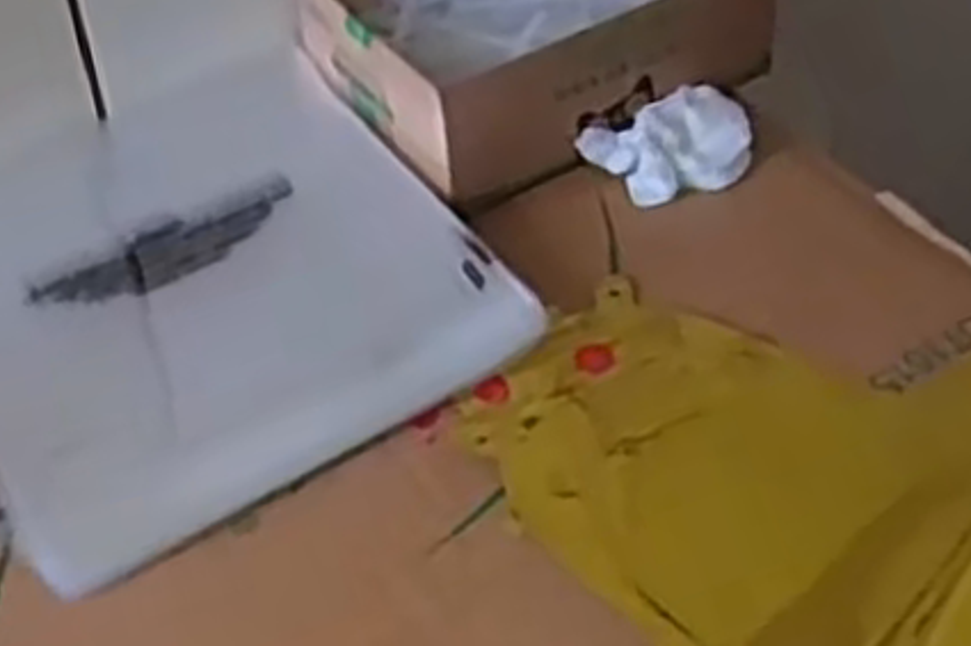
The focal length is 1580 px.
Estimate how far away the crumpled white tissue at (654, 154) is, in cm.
67.6
